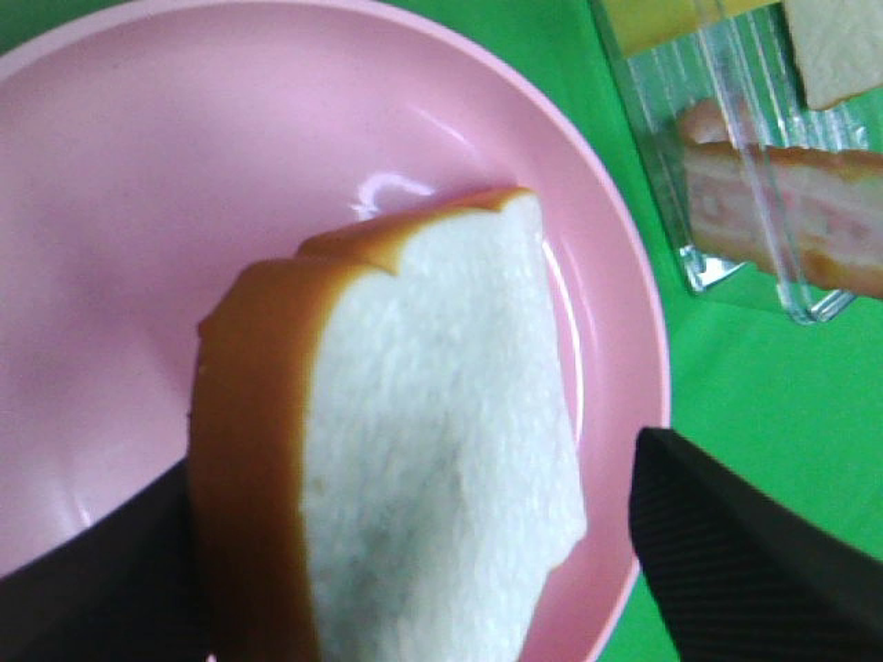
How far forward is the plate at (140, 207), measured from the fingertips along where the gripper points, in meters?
0.057 m.

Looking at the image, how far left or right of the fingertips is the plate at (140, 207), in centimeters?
Left: 6.9 cm.

